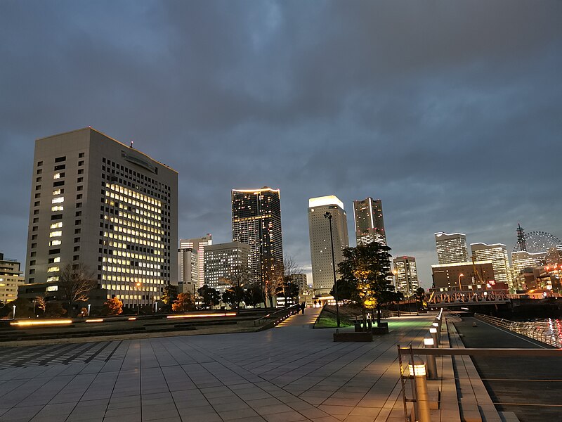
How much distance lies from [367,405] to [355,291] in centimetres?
1849

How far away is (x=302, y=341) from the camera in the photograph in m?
22.7

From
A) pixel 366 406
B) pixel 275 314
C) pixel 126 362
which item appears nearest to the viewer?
pixel 366 406

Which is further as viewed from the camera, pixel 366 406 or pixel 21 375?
pixel 21 375

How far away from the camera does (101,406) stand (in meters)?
8.73

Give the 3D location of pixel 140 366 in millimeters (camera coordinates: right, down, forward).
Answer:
(-6024, 6625, 15102)

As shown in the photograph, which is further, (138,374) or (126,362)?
(126,362)

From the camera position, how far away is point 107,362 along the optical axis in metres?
16.8

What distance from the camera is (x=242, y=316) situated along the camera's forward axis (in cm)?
4925

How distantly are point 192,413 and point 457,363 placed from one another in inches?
369

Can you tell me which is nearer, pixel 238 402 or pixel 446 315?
pixel 238 402

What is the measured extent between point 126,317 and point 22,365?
39952 mm

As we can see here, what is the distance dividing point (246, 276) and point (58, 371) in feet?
210

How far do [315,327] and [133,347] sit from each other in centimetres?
1701

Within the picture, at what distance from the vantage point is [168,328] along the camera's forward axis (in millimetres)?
35406

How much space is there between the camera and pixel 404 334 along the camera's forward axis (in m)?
25.4

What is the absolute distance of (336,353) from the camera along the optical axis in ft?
54.4

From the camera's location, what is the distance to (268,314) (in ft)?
172

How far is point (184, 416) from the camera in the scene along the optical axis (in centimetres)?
755

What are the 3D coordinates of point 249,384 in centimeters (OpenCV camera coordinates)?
(-92, 511, 1042)

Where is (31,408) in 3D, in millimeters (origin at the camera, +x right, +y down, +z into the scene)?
(-6272, 4949, 8867)

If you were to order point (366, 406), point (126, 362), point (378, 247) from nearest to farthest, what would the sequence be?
point (366, 406), point (126, 362), point (378, 247)

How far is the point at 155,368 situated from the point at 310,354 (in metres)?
6.88
